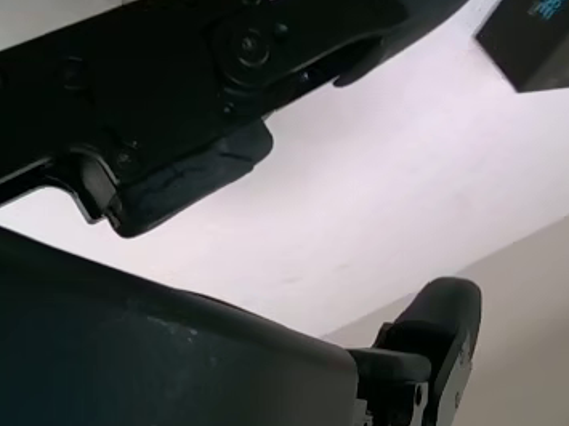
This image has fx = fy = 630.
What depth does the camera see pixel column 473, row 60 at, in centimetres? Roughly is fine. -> 32 cm
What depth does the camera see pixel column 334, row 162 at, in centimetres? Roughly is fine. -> 36 cm
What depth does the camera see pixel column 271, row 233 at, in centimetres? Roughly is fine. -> 42 cm
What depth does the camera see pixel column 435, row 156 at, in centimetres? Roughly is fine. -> 42 cm
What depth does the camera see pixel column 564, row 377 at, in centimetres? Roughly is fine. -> 81 cm
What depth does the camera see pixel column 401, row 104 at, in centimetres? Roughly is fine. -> 33 cm
